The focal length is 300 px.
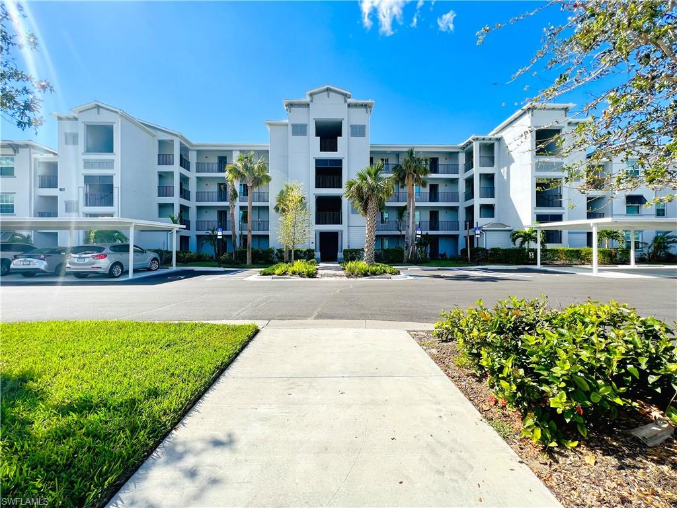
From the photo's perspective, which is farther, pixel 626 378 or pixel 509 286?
pixel 509 286

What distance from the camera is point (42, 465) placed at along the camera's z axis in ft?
7.23

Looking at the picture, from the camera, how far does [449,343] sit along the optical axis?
17.5 feet

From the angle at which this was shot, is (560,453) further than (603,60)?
No

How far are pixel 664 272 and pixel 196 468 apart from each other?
2848cm

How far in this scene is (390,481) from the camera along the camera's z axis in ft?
7.23

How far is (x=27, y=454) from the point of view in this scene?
91.9 inches

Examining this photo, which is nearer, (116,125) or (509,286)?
(509,286)

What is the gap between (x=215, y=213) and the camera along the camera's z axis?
32.5 meters

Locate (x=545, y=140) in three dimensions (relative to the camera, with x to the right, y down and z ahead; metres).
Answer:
(2.73, -1.50, 3.95)

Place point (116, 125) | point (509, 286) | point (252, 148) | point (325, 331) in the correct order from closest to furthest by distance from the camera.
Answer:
point (325, 331), point (509, 286), point (116, 125), point (252, 148)

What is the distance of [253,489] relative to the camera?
83.8 inches

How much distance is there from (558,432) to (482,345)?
1267 millimetres

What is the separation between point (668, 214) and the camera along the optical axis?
30.9m

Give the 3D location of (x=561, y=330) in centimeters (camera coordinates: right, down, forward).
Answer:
(238, 81, 318)

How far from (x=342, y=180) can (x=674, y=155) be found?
25511 mm

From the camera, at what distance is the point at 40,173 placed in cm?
2845

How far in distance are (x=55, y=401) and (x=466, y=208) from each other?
35223mm

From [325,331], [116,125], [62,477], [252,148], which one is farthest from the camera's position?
[252,148]

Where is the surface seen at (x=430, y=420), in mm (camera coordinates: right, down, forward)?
(919, 1657, 2979)

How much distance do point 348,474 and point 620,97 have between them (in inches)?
190

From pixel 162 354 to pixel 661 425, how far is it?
574 cm

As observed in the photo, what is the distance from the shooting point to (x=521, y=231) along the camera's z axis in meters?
26.6
